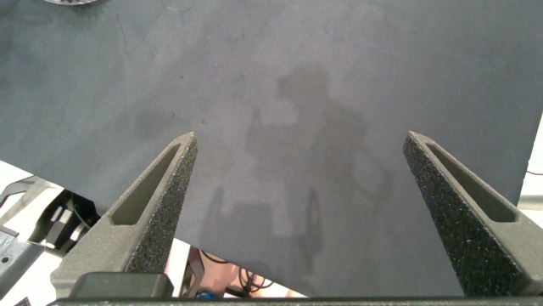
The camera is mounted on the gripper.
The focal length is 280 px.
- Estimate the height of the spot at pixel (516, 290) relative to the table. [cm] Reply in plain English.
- The spot at pixel (516, 290) is 24.2 cm above the table.
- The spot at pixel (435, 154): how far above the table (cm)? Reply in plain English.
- Relative to the table, the height of the spot at pixel (435, 154) is 20.5 cm.
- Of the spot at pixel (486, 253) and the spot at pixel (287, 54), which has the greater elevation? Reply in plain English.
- The one that's higher is the spot at pixel (486, 253).
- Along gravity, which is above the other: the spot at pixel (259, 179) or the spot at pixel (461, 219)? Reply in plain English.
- The one that's higher is the spot at pixel (461, 219).
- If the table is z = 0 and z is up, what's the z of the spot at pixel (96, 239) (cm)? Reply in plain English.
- Relative to the table, the height of the spot at pixel (96, 239) is 22.7 cm.
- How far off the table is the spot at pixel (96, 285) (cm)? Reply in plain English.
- Relative to the table, the height of the spot at pixel (96, 285) is 23.9 cm.
